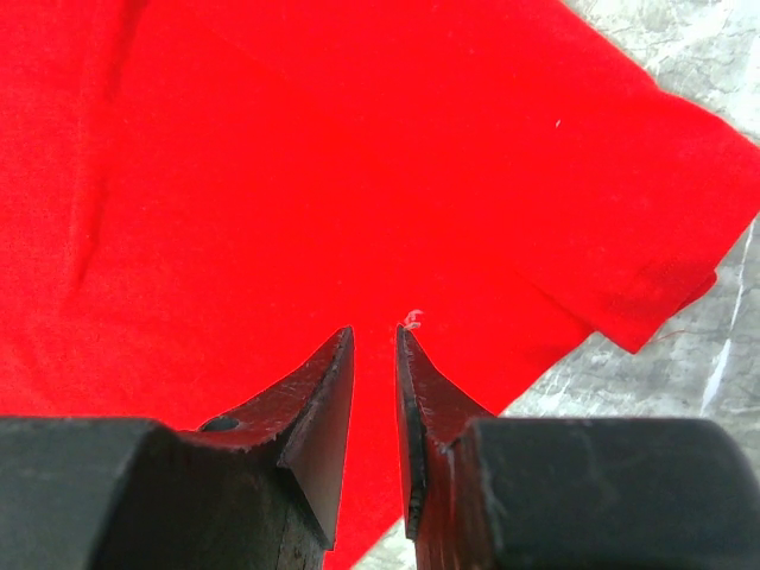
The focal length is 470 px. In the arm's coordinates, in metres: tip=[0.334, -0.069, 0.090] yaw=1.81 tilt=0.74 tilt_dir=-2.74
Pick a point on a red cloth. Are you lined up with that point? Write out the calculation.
Red cloth: pixel (239, 178)
Spot straight below the gripper: (405, 297)
Error right in the image ≈ -0.083 m
Error up in the image ≈ 0.058 m
Image right, in the arm's axes = (cos(yaw), sin(yaw)) = (cos(1.81), sin(1.81)) = (-0.237, 0.972)
Image up, in the arm's axes = (-sin(yaw), cos(yaw)) = (-0.972, -0.237)
Move = error right × image right + error up × image up = -0.083 × (-0.237, 0.972) + 0.058 × (-0.972, -0.237) = (-0.037, -0.094) m
Goal = tip + move = (0.334, -0.069) + (-0.037, -0.094) = (0.297, -0.163) m
Distance to move = √((-0.037)² + (-0.094)²) = 0.101 m
Lined up (within 0.02 m)? 0.101 ≥ 0.02, so no
